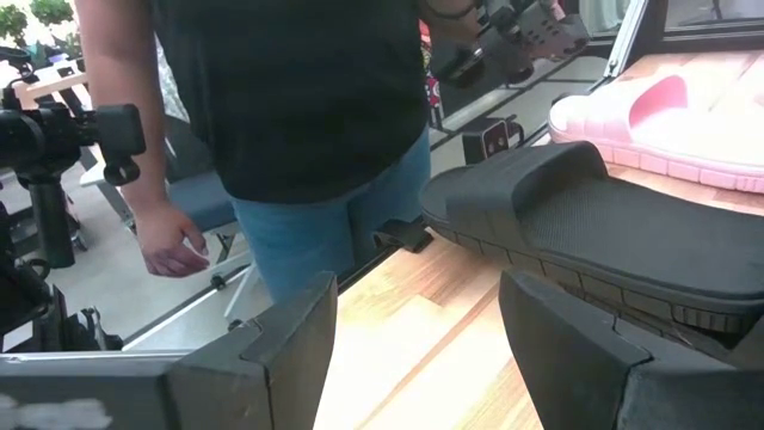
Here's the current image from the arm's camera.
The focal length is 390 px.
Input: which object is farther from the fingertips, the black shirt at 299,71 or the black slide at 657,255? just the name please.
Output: black shirt
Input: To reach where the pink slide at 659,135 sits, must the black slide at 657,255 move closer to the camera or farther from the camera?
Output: farther
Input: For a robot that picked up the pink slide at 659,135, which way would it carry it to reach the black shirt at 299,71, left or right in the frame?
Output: left
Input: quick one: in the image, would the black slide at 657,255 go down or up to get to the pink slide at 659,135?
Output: up
